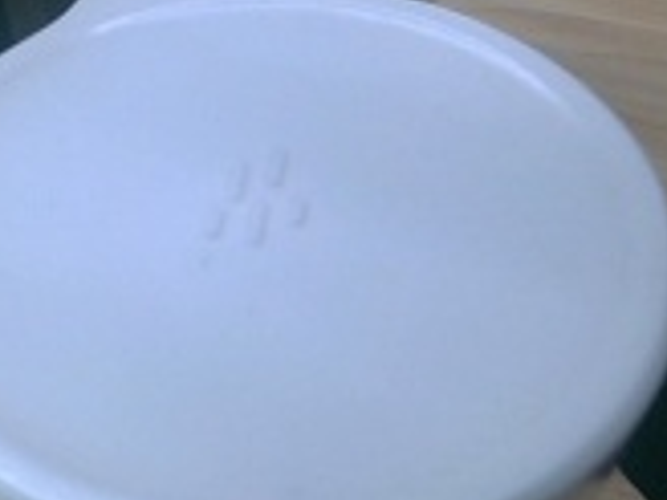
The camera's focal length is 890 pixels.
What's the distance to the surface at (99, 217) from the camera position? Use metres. The estimated depth of the surface at (99, 217) from the camera is 0.065 m.
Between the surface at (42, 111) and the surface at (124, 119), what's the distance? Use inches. The actual distance between the surface at (42, 111) and the surface at (124, 119) is close to 0.3 in.
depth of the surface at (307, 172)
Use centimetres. The z-distance from the camera to the surface at (307, 172) is 7.0 cm.
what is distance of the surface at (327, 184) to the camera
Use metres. In this image, the depth of the surface at (327, 184) is roughly 0.070 m.
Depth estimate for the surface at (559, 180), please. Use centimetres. In camera coordinates, the surface at (559, 180) has a depth of 7.1 cm.
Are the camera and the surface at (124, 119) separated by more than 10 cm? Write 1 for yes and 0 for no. 0
